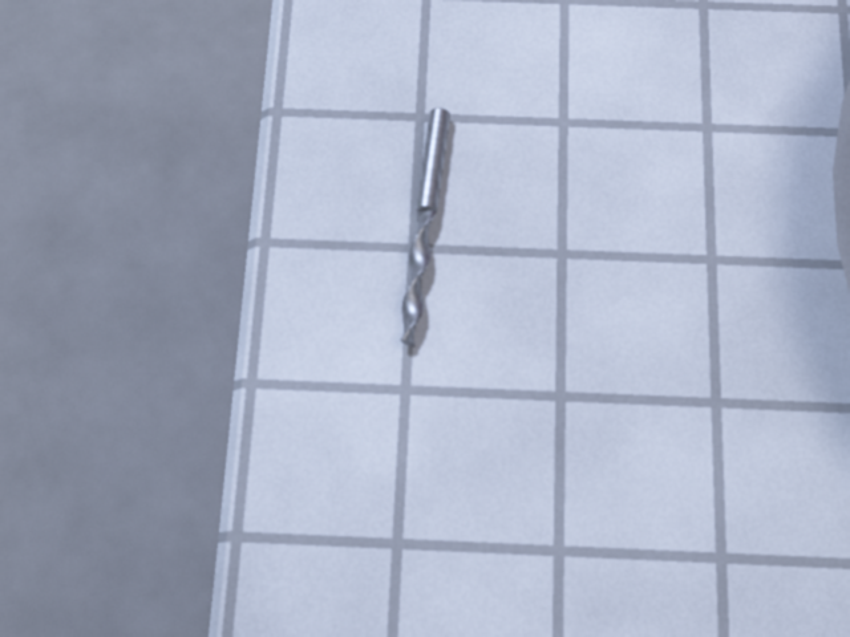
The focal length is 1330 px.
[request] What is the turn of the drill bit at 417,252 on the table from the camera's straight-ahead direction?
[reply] 8°
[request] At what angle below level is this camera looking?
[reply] 69°
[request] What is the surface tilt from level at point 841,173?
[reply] 1°
